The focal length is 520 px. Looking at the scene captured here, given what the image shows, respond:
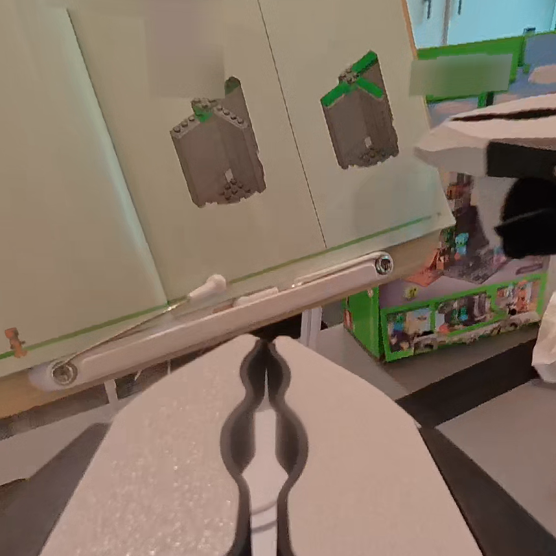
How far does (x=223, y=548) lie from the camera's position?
0.07m

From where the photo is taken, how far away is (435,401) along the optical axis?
18.00 inches

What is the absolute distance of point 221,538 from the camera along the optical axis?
6.7 centimetres

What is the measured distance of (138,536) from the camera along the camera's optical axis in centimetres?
6.7

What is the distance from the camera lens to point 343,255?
32.0 cm

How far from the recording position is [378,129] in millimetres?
341

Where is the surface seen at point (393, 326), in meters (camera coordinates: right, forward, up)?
(0.111, 0.504, -0.054)

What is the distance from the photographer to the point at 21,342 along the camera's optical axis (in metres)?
0.23

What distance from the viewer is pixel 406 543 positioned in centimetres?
6.8

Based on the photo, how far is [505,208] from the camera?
23.1 cm

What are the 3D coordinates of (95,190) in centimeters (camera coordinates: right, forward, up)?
(-8.6, 25.6, 3.7)

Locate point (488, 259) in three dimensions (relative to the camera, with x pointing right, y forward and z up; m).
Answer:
(0.201, 0.516, 0.009)
